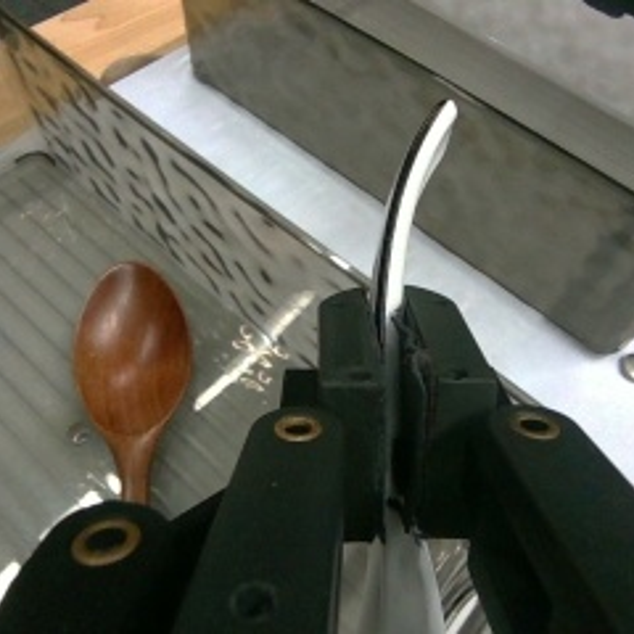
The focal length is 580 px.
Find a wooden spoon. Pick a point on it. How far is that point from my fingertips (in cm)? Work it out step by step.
Where the fingertips would meet: pixel (376, 356), depth ≈ 11.4 cm
Wooden spoon: pixel (130, 334), depth ≈ 19.9 cm
Ahead = object depth - fingertip depth = 19.9 - 11.4 = 8.5 cm
Right of the fingertips ≈ -7.8 cm
Down from the fingertips ≈ -0.2 cm
Distance = sqrt(ahead^2 + right^2 + down^2) = sqrt(8.5^2 + (-7.8)^2 + (-0.2)^2) = 11.5 cm
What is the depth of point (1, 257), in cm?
23.8
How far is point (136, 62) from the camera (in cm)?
33.9
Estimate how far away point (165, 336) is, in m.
0.20
